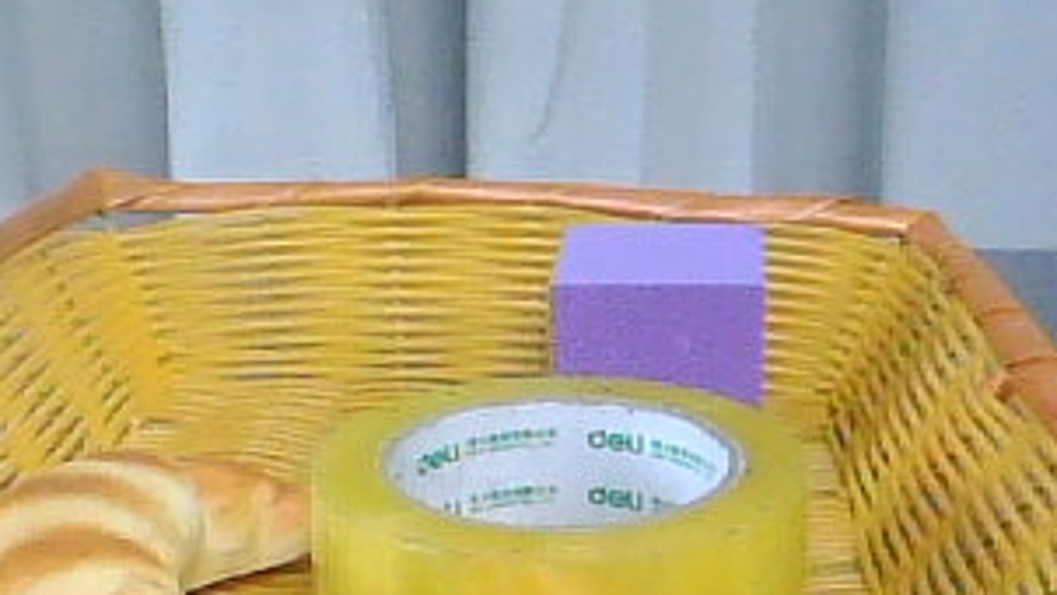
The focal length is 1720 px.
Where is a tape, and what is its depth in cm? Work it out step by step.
Location: (446, 554)
Edges: (311, 510), (804, 533)
Span in pixels = √((804 − 311)² + (533 − 510)²) = 494 px
Real span ≈ 10.2 cm
Distance = focal length × real span / span in pixels = 1720 × 10.2 / 494 = 35.5 cm
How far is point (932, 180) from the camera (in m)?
0.711
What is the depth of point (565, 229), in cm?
56.3
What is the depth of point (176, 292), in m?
0.553
